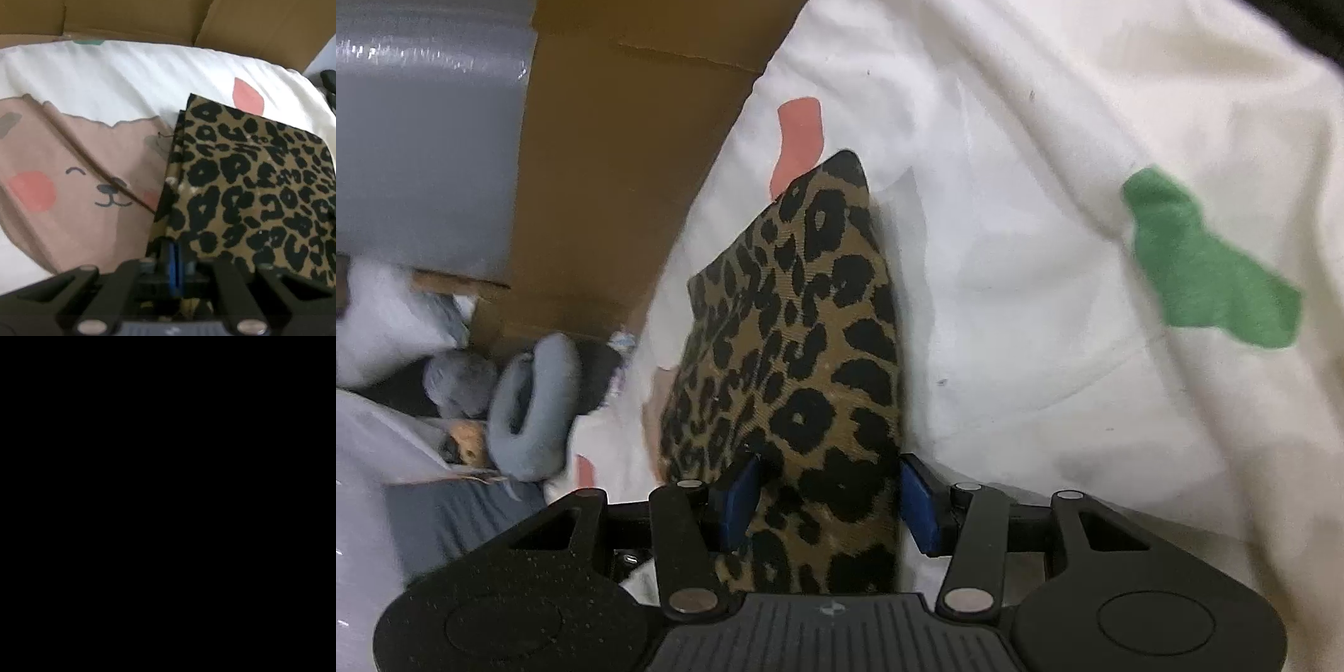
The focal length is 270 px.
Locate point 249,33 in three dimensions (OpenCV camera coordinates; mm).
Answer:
(120, -202, 357)

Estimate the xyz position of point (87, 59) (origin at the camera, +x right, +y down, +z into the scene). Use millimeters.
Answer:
(-88, -119, 271)

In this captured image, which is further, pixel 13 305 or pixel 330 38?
pixel 330 38

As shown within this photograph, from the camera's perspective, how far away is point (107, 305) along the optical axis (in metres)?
0.07

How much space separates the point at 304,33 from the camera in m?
0.35

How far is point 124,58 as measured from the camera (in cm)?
29.0

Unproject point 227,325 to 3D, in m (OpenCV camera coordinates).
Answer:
(0.014, 0.038, 0.056)

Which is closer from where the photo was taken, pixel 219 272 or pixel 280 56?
pixel 219 272

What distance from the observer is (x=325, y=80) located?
1.414 ft

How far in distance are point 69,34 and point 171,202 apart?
0.30 meters

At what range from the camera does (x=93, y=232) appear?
168 mm

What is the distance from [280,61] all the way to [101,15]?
295mm

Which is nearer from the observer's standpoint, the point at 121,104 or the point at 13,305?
the point at 13,305

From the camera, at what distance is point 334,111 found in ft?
1.27

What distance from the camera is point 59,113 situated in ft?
0.70

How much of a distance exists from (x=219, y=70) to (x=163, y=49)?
3.05 inches

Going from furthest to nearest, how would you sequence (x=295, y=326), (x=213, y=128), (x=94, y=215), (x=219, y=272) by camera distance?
(x=213, y=128) > (x=94, y=215) > (x=219, y=272) > (x=295, y=326)

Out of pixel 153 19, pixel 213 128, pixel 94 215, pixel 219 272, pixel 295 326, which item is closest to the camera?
pixel 295 326

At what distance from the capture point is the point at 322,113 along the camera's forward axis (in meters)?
0.33

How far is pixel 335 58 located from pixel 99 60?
44.2cm

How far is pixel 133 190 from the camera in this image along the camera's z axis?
7.67 inches

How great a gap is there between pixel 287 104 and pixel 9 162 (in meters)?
0.34

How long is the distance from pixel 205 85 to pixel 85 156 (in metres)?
0.17
